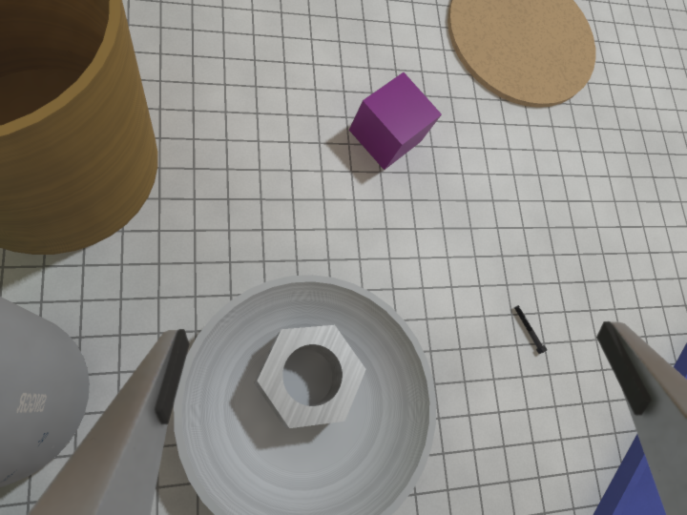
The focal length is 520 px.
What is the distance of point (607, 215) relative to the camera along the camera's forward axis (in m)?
0.295

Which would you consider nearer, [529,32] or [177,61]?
[177,61]

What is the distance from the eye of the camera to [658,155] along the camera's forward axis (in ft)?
1.037

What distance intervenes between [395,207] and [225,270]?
0.091 metres

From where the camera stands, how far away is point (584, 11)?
0.334 m

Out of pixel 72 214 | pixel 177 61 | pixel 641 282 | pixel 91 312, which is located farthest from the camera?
pixel 641 282

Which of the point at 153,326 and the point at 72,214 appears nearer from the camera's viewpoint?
the point at 72,214

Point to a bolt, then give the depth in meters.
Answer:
(530, 331), 0.261 meters

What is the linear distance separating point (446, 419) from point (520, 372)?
46 mm

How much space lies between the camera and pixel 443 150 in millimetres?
282

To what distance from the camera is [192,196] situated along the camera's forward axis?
9.62 inches

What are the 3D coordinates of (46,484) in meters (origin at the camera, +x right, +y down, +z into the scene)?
(-0.115, 0.087, 0.201)

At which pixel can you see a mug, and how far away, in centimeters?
[75,138], 15.6 centimeters

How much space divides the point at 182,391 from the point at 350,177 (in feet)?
0.428

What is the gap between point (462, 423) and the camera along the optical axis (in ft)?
0.801

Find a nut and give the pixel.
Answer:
[339, 366]

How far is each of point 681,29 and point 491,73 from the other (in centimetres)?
15.9

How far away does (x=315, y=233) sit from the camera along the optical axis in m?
0.253

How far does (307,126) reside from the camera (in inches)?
10.54

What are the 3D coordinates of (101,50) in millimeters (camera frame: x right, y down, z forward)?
(-68, -59, 147)

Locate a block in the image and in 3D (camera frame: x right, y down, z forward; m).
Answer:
[393,120], at (0.024, -0.065, 0.247)

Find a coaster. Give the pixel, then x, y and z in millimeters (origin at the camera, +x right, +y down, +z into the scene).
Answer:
(524, 48), at (107, -124, 309)

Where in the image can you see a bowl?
(310, 460)
